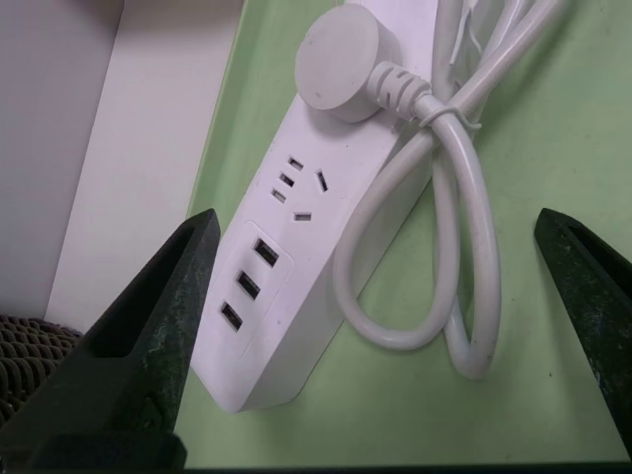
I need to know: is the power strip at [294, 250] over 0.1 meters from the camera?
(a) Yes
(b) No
(a)
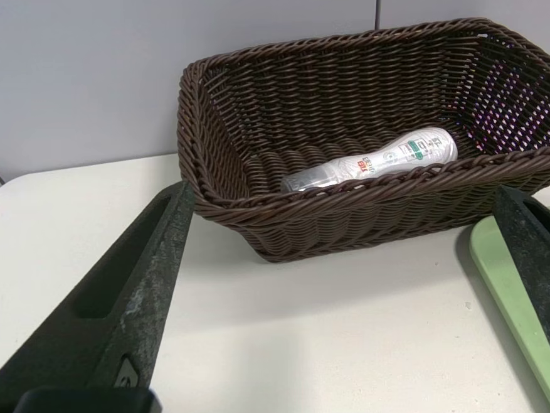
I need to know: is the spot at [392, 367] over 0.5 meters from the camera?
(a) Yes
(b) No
(b)
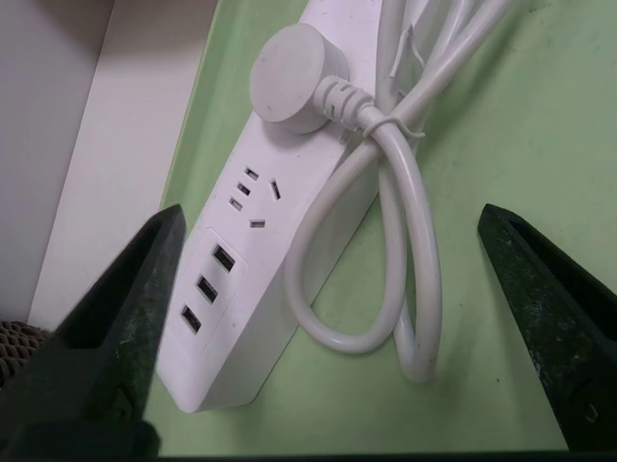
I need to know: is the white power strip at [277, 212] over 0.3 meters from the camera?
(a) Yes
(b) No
(b)
